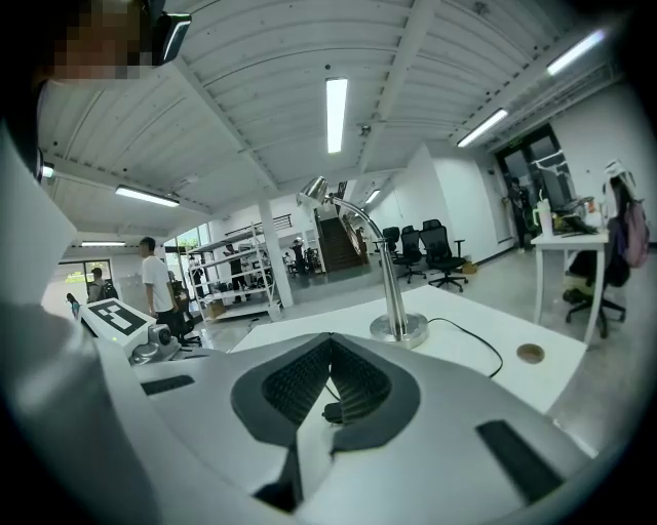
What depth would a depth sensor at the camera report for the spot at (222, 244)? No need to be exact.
3.4 m
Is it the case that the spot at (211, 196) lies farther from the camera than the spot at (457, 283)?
Yes
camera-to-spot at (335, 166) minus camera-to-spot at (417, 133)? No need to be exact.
0.9 m
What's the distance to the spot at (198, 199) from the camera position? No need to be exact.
2.8 m
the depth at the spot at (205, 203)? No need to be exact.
3.1 m
